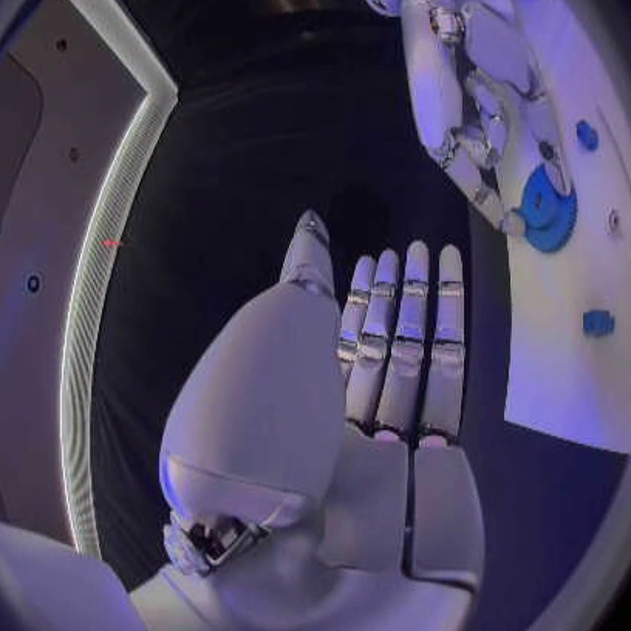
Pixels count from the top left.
- If I'm looking through this camera, how far away is the surface at [269, 158]? Reply in plain English.
- 75.6 centimetres from the camera.
- Checking: how far is the surface at [133, 447] from my camera right now? Reply in plain English.
- Close to 67.4 centimetres.
- farther from camera: the surface at [191, 285] or the surface at [132, 201]? Reply in plain English.
- My answer is the surface at [132, 201].
- Work out how far the surface at [172, 254] is from the camera's viewpoint. Reply in plain English.
- About 78.7 centimetres.
